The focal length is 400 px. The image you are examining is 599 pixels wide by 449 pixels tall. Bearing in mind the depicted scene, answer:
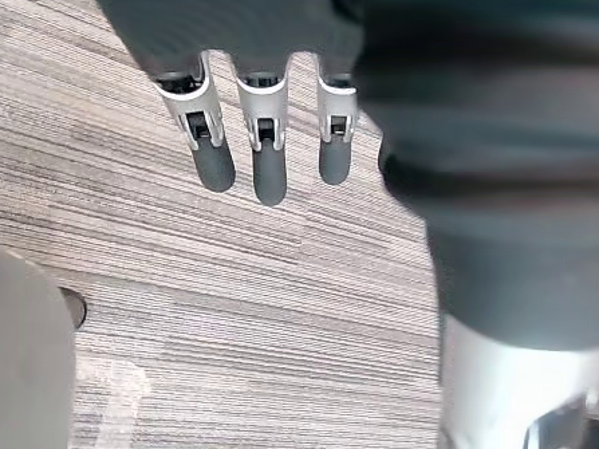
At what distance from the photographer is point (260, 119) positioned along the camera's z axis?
0.145 meters

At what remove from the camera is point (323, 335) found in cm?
61.4

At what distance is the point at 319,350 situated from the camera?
60.9 centimetres

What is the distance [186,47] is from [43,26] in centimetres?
54.4

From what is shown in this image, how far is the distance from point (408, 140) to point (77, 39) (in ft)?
1.910

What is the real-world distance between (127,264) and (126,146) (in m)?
0.151

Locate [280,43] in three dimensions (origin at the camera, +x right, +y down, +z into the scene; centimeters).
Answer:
(-0.4, -3.5, 8.1)

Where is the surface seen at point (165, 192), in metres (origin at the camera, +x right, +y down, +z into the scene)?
(-0.178, -0.042, 0.538)

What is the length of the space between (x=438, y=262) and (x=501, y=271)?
12 mm

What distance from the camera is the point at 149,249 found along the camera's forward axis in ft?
1.708

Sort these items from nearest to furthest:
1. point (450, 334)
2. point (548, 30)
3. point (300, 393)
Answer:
point (548, 30)
point (450, 334)
point (300, 393)

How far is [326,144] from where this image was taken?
169 mm

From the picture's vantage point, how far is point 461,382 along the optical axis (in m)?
0.074

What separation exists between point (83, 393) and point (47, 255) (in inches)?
6.67

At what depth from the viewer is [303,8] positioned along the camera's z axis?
70mm

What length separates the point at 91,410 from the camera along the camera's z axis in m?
0.471

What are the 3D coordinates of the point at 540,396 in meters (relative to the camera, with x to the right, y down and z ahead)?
(0.039, 0.028, 0.065)

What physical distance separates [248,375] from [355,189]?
1.106 ft

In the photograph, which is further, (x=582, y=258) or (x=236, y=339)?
(x=236, y=339)

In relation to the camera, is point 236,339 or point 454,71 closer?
point 454,71

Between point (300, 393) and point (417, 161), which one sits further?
point (300, 393)

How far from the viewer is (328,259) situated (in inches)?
24.99

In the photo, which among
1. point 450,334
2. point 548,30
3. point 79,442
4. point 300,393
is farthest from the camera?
point 300,393
